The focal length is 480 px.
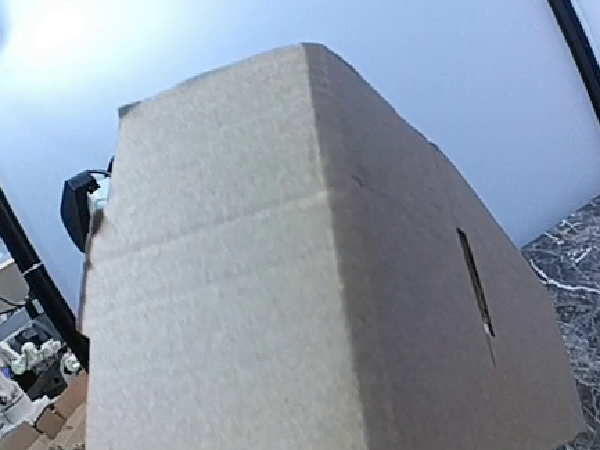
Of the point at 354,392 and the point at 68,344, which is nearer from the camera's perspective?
the point at 354,392

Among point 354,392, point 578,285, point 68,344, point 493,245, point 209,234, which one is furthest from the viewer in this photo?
point 68,344

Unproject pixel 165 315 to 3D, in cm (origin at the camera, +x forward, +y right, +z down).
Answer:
(7.7, -2.3, 1.5)

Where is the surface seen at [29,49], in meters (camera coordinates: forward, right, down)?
(0.642, -0.436, -0.277)

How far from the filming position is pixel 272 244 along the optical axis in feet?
0.250

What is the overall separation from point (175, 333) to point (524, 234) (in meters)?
0.819

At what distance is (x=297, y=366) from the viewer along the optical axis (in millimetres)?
65

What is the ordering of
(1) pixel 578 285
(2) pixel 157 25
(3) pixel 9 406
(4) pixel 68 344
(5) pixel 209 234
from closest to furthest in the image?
(5) pixel 209 234 < (1) pixel 578 285 < (2) pixel 157 25 < (4) pixel 68 344 < (3) pixel 9 406

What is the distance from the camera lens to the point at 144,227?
89mm

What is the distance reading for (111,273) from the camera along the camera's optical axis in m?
0.087

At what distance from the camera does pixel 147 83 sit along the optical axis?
675 millimetres

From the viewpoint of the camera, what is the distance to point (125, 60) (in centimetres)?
66.5

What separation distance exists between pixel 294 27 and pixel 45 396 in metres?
1.208

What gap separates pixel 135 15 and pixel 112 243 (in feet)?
2.256

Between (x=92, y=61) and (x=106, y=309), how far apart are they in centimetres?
69.7

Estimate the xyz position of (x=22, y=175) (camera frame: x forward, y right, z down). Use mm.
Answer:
(672, -446, -79)

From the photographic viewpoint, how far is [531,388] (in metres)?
0.128

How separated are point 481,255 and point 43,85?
2.397 ft

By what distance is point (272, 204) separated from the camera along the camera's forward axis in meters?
0.080

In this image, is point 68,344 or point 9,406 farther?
point 9,406

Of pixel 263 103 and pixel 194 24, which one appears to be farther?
pixel 194 24

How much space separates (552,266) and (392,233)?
0.637 meters

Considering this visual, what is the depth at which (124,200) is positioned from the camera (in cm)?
9.5
